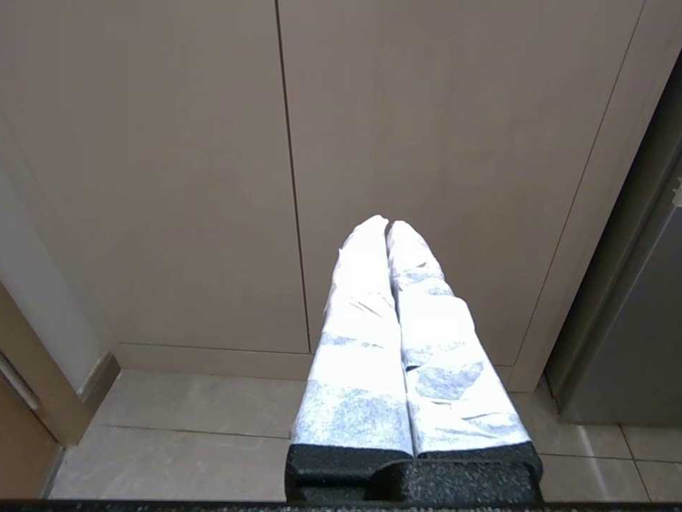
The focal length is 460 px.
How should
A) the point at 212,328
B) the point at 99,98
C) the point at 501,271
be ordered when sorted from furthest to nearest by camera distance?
the point at 212,328 → the point at 501,271 → the point at 99,98

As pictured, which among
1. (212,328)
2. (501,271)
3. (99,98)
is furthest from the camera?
(212,328)

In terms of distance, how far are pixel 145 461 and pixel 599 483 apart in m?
0.92

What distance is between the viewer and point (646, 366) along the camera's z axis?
867 mm

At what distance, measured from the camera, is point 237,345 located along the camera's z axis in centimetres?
104.8

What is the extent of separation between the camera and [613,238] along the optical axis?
783 mm

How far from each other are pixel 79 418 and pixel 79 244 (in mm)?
389

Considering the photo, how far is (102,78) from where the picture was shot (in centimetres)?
67.2

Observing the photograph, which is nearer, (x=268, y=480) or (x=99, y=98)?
(x=99, y=98)

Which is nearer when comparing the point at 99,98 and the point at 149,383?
the point at 99,98

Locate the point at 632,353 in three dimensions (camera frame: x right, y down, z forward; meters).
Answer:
(0.525, 0.176, 0.845)

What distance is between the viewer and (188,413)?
1047mm

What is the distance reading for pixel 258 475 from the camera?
94.0 centimetres

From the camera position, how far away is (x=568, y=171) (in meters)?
0.72

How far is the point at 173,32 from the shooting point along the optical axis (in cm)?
62.6

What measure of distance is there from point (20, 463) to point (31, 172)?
521 mm

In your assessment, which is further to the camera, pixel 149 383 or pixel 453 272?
pixel 149 383

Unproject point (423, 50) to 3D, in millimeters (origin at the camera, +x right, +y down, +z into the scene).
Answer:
(106, -272, 620)

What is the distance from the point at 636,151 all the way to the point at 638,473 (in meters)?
0.67

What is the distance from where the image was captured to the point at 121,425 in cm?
102.3

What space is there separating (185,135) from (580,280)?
72.0cm

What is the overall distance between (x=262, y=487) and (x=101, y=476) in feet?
1.07

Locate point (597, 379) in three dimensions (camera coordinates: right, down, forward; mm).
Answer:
(494, 237, 904)
